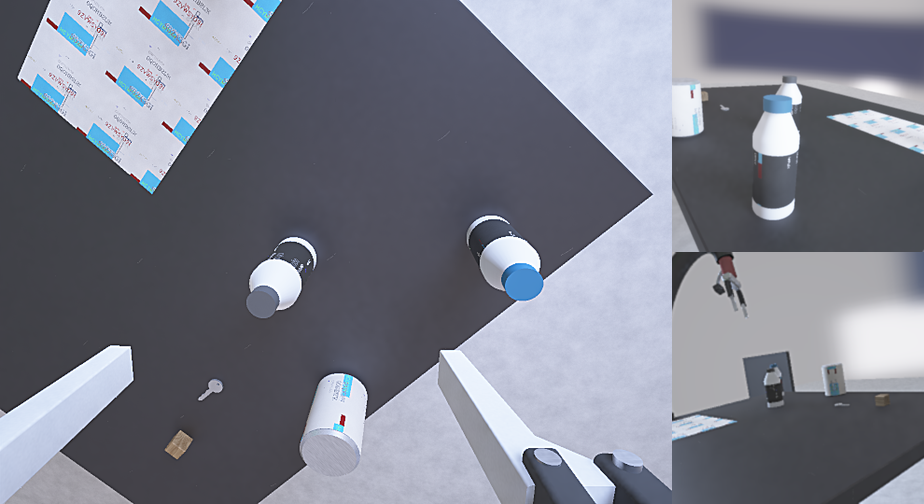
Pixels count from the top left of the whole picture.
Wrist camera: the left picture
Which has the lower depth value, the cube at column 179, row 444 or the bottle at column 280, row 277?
Pretty sure it's the bottle.

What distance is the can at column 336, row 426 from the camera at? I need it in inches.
17.4 inches or so.

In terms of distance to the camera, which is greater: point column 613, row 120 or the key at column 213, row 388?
Probably point column 613, row 120.

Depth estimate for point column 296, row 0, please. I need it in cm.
Maybe 38.6 centimeters.

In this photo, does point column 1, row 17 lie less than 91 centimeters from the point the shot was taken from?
yes

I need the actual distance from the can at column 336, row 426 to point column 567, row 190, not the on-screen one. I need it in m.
Estimated: 0.373 meters.

